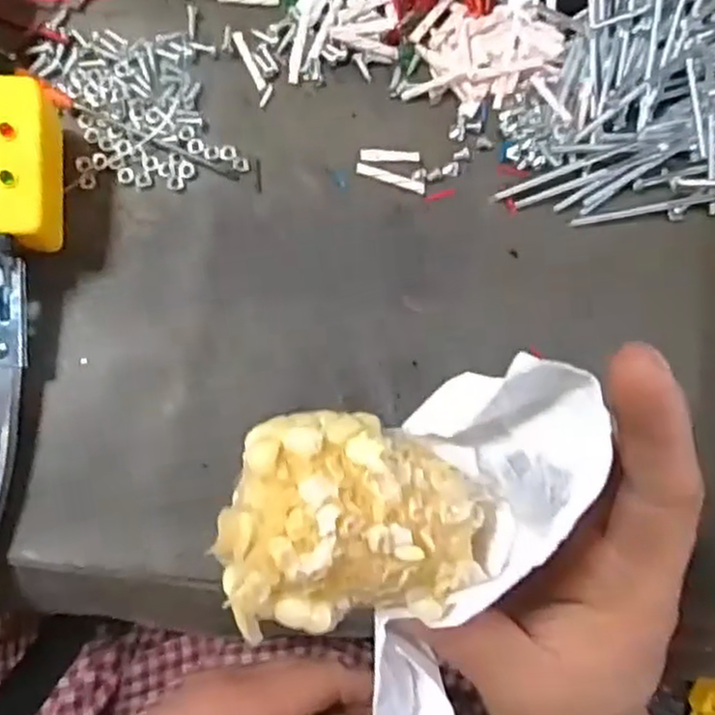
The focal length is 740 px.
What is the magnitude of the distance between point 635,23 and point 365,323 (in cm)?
18.7

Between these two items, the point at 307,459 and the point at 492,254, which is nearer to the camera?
the point at 307,459

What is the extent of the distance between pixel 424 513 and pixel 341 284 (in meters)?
0.18

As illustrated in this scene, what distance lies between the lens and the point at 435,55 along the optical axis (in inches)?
13.94

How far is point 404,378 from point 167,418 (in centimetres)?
10.6

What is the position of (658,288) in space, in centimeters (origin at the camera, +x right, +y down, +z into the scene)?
(13.8, -3.1, 35.8)

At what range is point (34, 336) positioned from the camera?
30.6cm

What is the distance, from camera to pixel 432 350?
1.098ft

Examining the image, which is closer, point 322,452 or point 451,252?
point 322,452

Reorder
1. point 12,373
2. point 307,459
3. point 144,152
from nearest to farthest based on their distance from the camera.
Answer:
point 307,459
point 12,373
point 144,152

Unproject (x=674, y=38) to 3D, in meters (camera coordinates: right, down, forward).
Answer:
(0.141, -0.143, 0.360)

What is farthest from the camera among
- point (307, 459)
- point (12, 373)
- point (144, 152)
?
point (144, 152)

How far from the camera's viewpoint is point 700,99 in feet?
1.19

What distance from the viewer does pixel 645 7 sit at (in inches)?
14.20

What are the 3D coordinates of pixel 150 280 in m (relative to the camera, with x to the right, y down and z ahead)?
(-0.091, -0.033, 0.320)

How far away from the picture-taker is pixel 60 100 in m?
0.32

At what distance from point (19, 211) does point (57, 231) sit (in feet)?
0.10

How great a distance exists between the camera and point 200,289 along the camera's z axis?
32.2 centimetres

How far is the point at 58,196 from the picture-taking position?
30.7 centimetres

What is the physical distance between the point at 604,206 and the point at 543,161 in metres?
0.04

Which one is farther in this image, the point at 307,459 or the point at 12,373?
the point at 12,373

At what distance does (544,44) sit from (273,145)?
5.25 inches

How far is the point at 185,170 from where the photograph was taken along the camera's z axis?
1.081 ft
